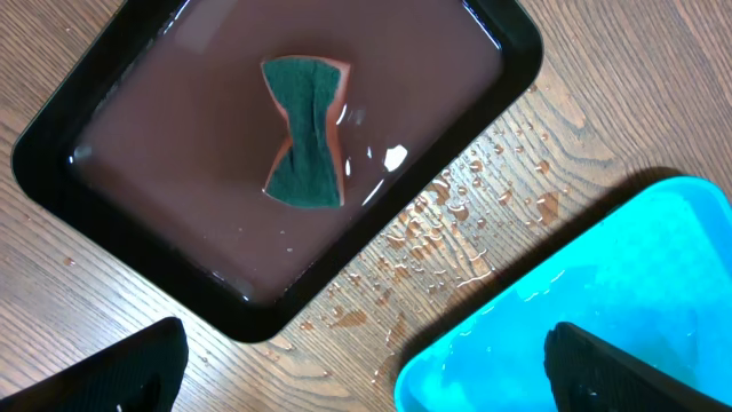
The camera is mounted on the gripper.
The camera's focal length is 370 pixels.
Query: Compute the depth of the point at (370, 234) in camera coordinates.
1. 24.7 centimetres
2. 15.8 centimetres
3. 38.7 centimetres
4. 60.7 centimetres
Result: 1. 24.7 centimetres
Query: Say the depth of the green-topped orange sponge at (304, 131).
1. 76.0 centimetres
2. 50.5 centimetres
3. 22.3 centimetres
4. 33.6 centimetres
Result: 3. 22.3 centimetres
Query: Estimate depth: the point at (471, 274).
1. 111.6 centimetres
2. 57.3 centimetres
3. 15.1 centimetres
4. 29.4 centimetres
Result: 4. 29.4 centimetres
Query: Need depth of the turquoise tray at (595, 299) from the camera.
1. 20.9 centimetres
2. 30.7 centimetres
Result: 2. 30.7 centimetres
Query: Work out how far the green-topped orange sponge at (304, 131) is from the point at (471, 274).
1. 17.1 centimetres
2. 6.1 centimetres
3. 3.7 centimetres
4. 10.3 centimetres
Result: 1. 17.1 centimetres
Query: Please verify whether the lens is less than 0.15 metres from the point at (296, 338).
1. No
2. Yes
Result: 1. No
